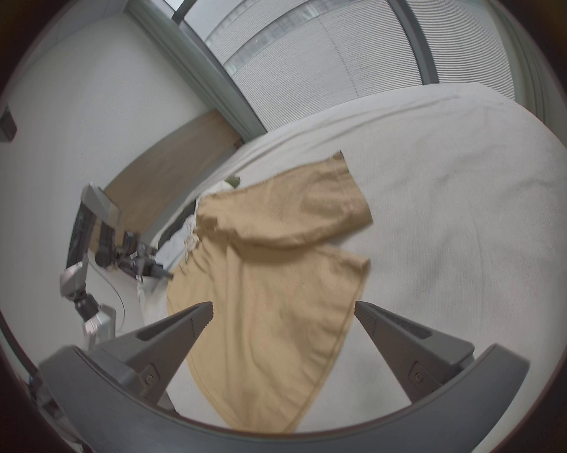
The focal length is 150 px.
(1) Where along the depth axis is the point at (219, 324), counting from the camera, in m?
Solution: 0.195 m.
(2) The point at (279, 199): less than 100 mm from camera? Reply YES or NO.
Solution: NO.
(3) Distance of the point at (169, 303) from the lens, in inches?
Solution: 11.8 in.
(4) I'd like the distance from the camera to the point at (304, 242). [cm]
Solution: 19.6 cm.
